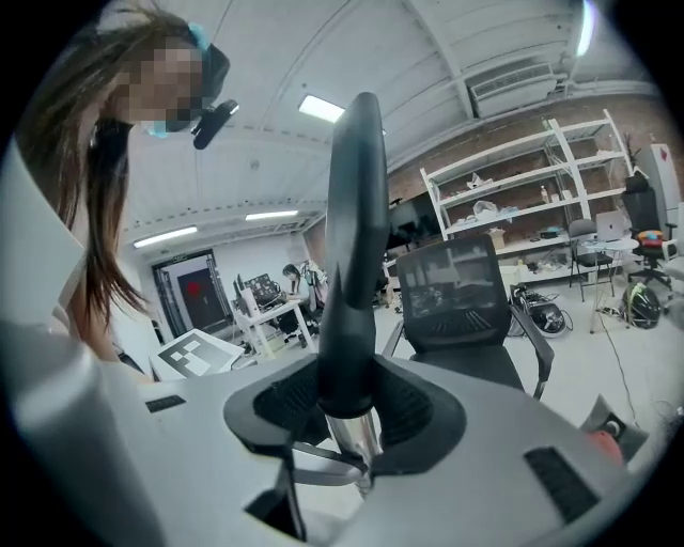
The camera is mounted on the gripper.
Between the spot at pixel (x=423, y=277) and the spot at pixel (x=320, y=223), the object deeper in the scene is the spot at pixel (x=320, y=223).
The spot at pixel (x=428, y=143) sits 7.6 feet from the camera.
Along the camera's viewing axis, the spot at pixel (x=478, y=284) is 2.1 feet out.
The depth of the spot at pixel (x=408, y=137) is 8.0 feet.
The real-world distance between the spot at pixel (x=408, y=137) and the spot at pixel (x=456, y=276) is approximately 10.8 feet.
